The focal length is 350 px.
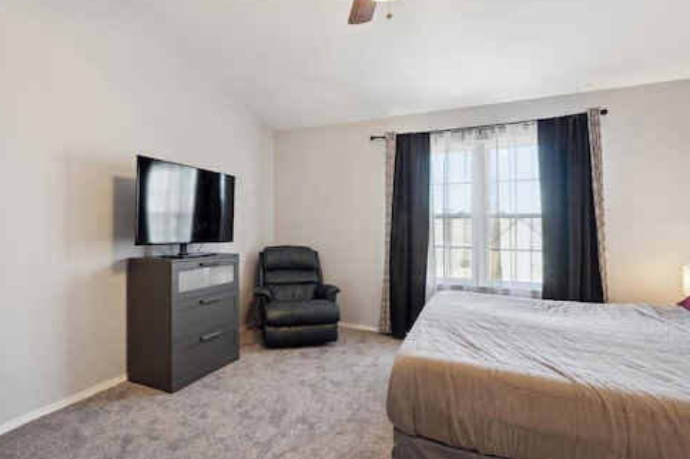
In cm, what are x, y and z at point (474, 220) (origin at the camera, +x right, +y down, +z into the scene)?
(133, -10, 391)

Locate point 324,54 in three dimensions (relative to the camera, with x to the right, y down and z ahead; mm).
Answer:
(-213, -1590, 3125)

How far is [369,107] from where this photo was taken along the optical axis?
13.2 feet

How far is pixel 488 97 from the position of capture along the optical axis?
3755 millimetres

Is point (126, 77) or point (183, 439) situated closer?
point (183, 439)

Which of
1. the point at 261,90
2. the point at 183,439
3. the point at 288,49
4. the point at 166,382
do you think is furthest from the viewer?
the point at 261,90

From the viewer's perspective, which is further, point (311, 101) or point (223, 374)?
point (311, 101)

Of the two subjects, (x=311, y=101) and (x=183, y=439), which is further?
(x=311, y=101)

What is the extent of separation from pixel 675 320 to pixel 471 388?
5.88ft

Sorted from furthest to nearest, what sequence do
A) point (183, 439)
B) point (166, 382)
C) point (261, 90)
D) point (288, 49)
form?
1. point (261, 90)
2. point (288, 49)
3. point (166, 382)
4. point (183, 439)

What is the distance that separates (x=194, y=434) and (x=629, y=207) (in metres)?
4.05

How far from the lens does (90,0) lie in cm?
231

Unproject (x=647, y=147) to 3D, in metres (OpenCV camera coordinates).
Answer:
(2.67, -0.74, 3.48)

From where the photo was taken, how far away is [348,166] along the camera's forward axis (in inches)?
172

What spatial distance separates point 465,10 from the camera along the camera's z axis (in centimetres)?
261

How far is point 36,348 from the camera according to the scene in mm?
1996

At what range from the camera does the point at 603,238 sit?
11.5 ft

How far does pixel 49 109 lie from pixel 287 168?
2812 mm

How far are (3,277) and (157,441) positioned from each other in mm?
1338

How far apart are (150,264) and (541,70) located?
3687 millimetres

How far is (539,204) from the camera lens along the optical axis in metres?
3.70

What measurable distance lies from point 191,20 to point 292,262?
8.76 feet

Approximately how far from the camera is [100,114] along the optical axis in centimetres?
238
